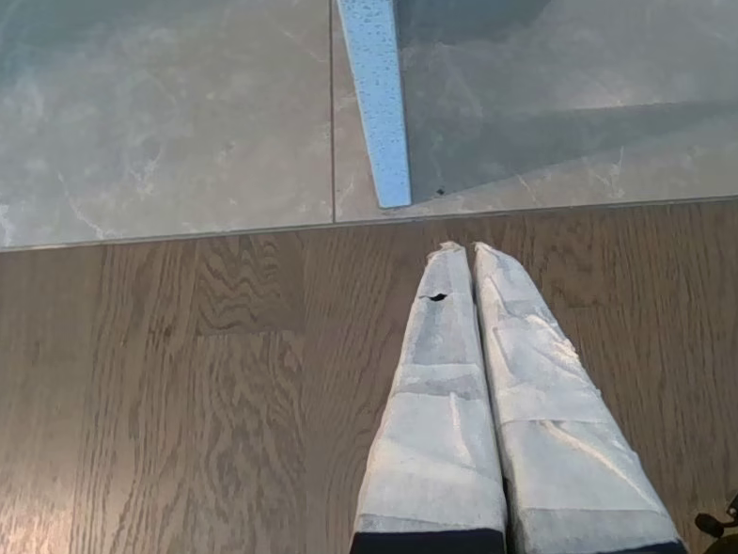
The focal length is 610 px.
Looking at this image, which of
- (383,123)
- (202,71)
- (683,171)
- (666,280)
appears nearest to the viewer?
(383,123)

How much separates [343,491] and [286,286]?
10.05 inches

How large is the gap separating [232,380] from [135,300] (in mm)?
165

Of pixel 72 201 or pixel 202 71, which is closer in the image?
pixel 72 201

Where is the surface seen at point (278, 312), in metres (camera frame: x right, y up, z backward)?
(-0.108, -0.045, -0.755)

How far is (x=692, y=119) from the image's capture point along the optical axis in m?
0.798

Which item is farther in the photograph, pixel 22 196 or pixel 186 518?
pixel 22 196

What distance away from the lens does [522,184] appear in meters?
0.788

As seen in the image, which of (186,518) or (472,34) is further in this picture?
(472,34)

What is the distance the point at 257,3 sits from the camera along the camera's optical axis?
0.941 meters

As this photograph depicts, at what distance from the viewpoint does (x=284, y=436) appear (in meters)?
0.700

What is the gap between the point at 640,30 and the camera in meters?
0.858

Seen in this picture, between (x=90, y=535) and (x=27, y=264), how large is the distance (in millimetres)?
350

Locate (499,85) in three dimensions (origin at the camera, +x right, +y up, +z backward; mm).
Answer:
(182, 265, -847)

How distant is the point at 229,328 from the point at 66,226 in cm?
26.9

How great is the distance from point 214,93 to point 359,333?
16.23 inches

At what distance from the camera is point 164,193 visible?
0.832m

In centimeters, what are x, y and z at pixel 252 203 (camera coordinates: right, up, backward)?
(-15.0, 9.4, -81.5)

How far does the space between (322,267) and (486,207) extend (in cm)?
22.2

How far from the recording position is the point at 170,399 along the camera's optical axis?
2.392 feet

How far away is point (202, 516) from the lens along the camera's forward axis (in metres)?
0.678

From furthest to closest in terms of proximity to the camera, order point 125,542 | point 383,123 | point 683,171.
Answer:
point 683,171 → point 125,542 → point 383,123

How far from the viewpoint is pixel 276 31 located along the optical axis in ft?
3.008
